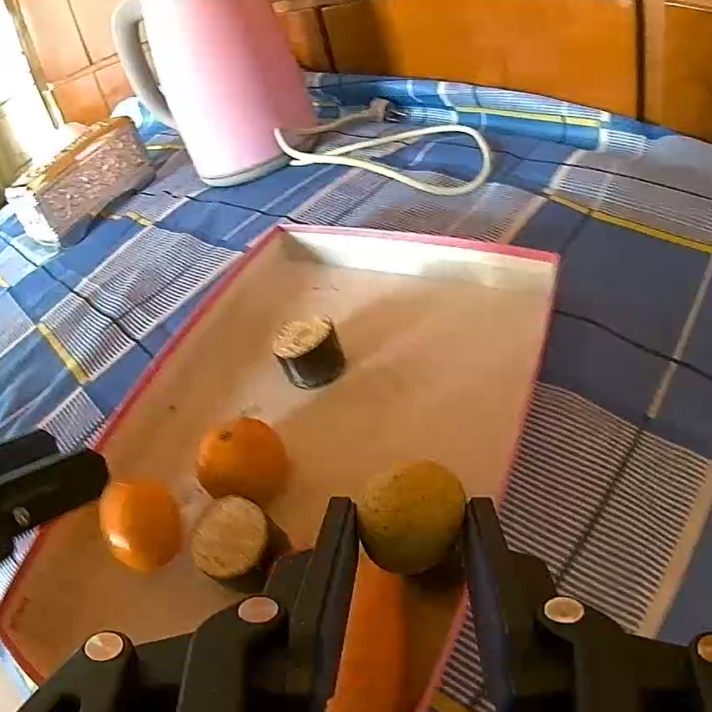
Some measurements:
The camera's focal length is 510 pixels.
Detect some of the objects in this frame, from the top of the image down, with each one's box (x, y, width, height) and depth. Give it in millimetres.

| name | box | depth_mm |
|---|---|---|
| tissue box | [5, 118, 149, 129] | 461 |
| brown cylindrical piece | [273, 316, 73, 73] | 252 |
| small yellow fruit | [357, 461, 109, 114] | 111 |

